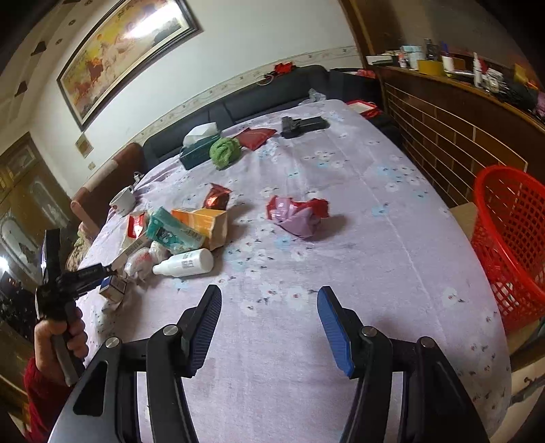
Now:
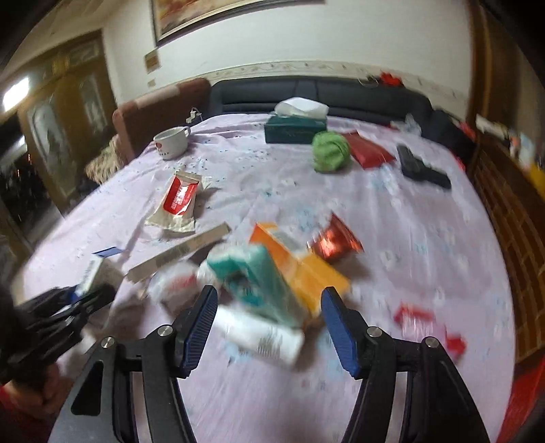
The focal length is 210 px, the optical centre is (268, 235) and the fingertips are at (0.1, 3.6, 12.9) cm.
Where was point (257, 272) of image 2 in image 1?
[162, 220]
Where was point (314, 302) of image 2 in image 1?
[207, 230]
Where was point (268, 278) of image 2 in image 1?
[169, 221]
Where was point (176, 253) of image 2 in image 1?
[136, 246]
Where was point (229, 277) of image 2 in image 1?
[157, 235]
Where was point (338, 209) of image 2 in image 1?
[232, 183]
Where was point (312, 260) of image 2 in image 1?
[201, 210]
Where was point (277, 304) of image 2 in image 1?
[181, 235]
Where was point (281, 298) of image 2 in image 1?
[180, 229]
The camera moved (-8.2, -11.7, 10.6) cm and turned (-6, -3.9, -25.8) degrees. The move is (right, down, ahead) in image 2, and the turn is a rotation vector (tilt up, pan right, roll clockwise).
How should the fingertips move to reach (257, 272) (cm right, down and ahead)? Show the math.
In image 1: (162, 220)
Lens distortion: too large to triangulate
Depth by eye ≈ 12.6 cm
Right of the camera = (x - centre x) * depth / focal length = (257 - 268) * 12.6 / 210 = -0.7 cm
Down from the camera = (y - centre y) * depth / focal length = (272 - 235) * 12.6 / 210 = 2.2 cm
From the fingertips = (right, down, depth) - fingertips = (-0.7, 2.2, 12.6) - (0.1, 3.6, 12.9) = (-0.8, -1.4, -0.3) cm
Is that point where the fingertips would close? maybe
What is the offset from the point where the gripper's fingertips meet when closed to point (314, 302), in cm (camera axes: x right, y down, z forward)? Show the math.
In image 1: (207, 230)
Lens distortion: small
With the camera's turn undone = (207, 230) rotated by (6, 3.9, 25.8) degrees = (234, 186)
Shift in y = 186 - 302 = -116 px
Pixels from centre = 186 - 235 = -49 px
Depth = (focal length * move down - pixels from centre * move ahead) / shift = (210 * (-11.7) - (-49) * 10.6) / (-116) = (-2457 - (-519.4)) / (-116) = -1937.6 / (-116) = 16.7 cm
Right of the camera ≈ 3.9 cm
Down from the camera ≈ 5.7 cm
From the fingertips = (right, down, depth) - fingertips = (3.9, 5.7, 16.7) - (0.1, 3.6, 12.9) = (3.8, 2.1, 3.8) cm
Is that point where the fingertips would close? no
